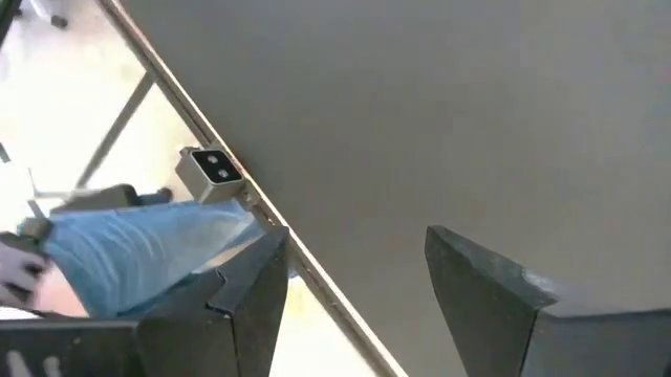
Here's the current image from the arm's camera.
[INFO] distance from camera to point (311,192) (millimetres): 312
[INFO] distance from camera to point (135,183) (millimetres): 1650
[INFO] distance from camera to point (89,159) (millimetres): 1782
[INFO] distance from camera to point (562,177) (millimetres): 235
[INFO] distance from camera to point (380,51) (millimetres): 280
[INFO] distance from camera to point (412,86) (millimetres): 271
